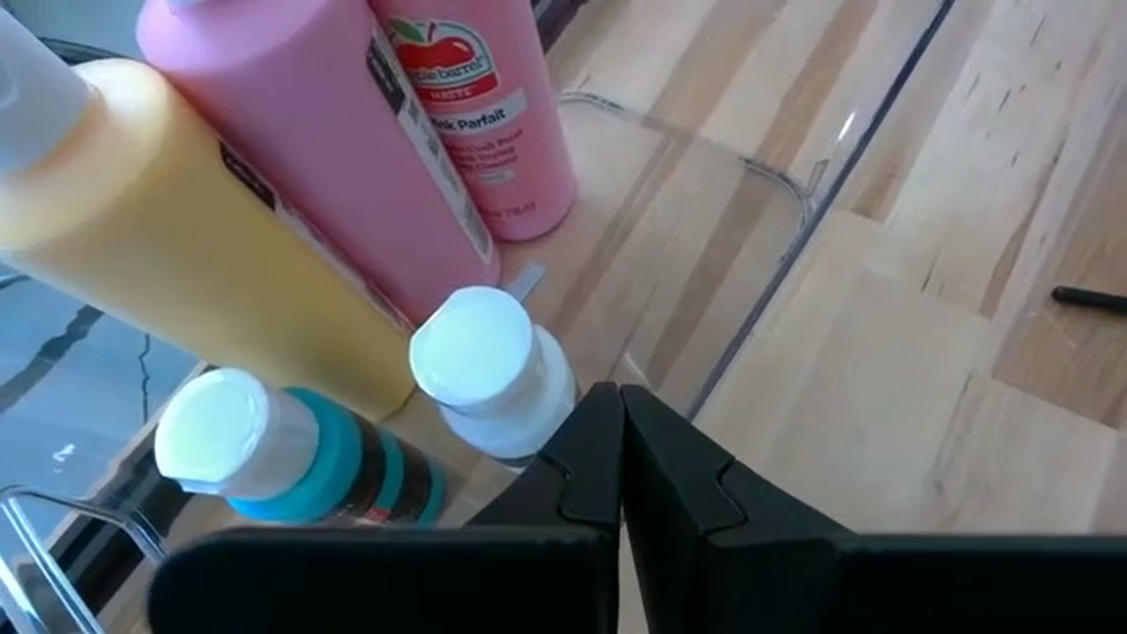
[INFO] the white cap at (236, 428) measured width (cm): 3.3
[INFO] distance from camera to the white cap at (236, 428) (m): 0.121
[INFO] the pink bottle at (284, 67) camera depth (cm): 11.9
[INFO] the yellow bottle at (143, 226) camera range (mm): 113
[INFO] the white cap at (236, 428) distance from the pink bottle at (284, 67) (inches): 3.0
